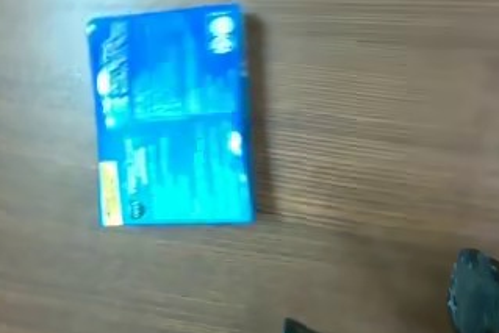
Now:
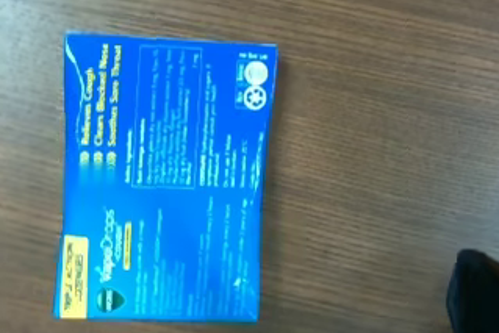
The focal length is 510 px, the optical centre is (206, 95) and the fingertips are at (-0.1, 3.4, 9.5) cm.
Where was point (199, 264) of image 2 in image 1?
[197, 176]
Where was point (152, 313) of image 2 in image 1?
[168, 218]
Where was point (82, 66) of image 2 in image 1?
[100, 39]
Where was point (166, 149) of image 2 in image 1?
[163, 90]
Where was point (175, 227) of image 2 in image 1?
[175, 148]
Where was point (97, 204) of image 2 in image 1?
[119, 136]
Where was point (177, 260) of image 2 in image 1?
[180, 174]
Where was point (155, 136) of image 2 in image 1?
[154, 82]
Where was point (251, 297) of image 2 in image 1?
[243, 201]
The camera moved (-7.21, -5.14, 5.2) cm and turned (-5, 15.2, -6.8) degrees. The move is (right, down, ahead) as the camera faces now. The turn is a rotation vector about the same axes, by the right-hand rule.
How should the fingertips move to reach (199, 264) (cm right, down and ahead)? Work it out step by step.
In image 1: (197, 176)
Lens distortion: small
Corrected for the turn = (197, 176) rotated by (5, -15.2, 6.8) degrees = (51, 123)
Disparity in x = 51 − 199 = -148 px
Pixels from centre = 51 − 206 = -155 px
Depth = (focal length × move right − pixels from centre × move ahead) ÷ disparity = (510 × (-7.21) − (-155) × 5.2) ÷ (-148) = (-3677.1 − (-806)) ÷ (-148) = -2871.1 ÷ (-148) = 19.4 cm
Right of the camera = (x − centre x) × depth ÷ focal length = (199 − 206) × 19.4 ÷ 510 = -0.3 cm
Down from the camera = (y − centre y) × depth ÷ focal length = (264 − 95) × 19.4 ÷ 510 = 6.4 cm
Offset = (right, down, depth) − fingertips = (-0.3, 6.4, 19.4) − (-0.1, 3.4, 9.5) = (-0.2, 3.0, 9.9) cm
Between the fingers? no
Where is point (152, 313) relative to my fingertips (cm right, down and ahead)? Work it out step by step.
In image 1: (168, 218)
Lens distortion: small
Corrected for the turn = (168, 218) rotated by (5, -15.2, 6.8) degrees = (15, 164)
Disparity in y = 164 − 313 = -149 px
Pixels from centre = 164 − 95 = 69 px
Depth = (focal length × move down − pixels from centre × move ahead) ÷ disparity = (510 × (-5.14) − 69 × 5.2) ÷ (-149) = (-2621.4 − 358.8) ÷ (-149) = -2980.2 ÷ (-149) = 20.0 cm
Right of the camera = (x − centre x) × depth ÷ focal length = (152 − 206) × 20.0 ÷ 510 = -2.1 cm
Down from the camera = (y − centre y) × depth ÷ focal length = (313 − 95) × 20.0 ÷ 510 = 8.5 cm
Offset = (right, down, depth) − fingertips = (-2.1, 8.5, 20.0) − (-0.1, 3.4, 9.5) = (-2.0, 5.1, 10.5) cm
Between the fingers? no
